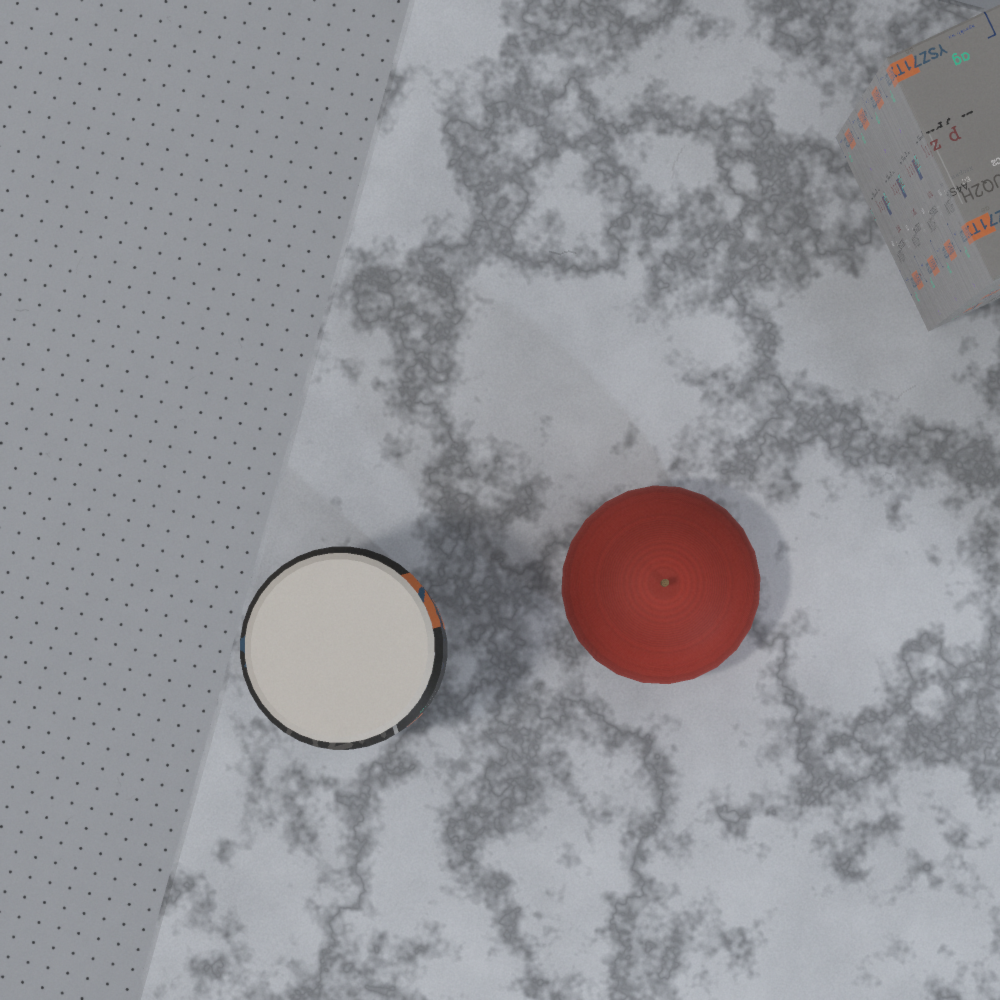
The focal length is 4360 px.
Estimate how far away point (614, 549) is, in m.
1.45
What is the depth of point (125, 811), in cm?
218.9
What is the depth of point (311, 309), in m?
2.20
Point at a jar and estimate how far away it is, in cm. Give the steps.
Position in the image: (342, 648)
Edges: (275, 571), (407, 725)
Span in the image = √((407 - 275)² + (725 - 571)²) = 203 px
True span ≈ 6.6 cm
Distance from the camera = focal length · true span / span in the image = 4360 · 6.6 / 203 = 141.8 cm
